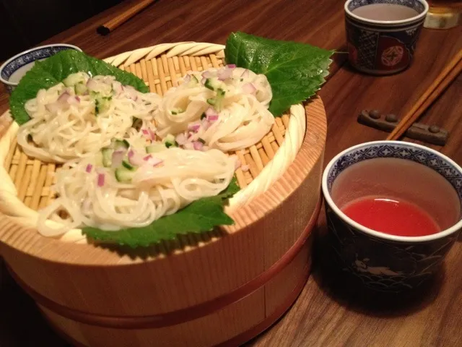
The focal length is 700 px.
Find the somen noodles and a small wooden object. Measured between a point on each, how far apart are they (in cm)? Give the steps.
Somen noodles: at (133, 185), depth ~ 39.6 cm
Small wooden object: at (411, 132), depth ~ 58.1 cm
Difference in the image plane ~ 20.9 cm
Depth difference = 58.1 - 39.6 = 18.5 cm
Straight-line distance = sqrt(difference in the image plane**2 + depth difference**2) = sqrt(20.9**2 + 18.5**2) = 27.9 cm
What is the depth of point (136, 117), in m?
0.473
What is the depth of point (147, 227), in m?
0.385
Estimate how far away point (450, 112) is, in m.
0.612
